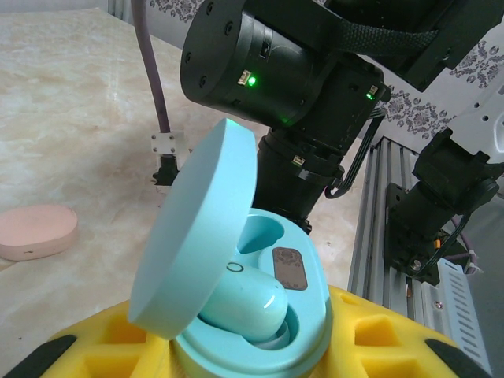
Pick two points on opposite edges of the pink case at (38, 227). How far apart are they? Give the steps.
Real span ≈ 4.4 cm
Edges: (38, 205), (38, 257)
Span in the image = 257 − 205 = 52 px
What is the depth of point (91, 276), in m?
0.251
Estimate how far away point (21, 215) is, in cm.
24.4
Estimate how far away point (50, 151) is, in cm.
33.9
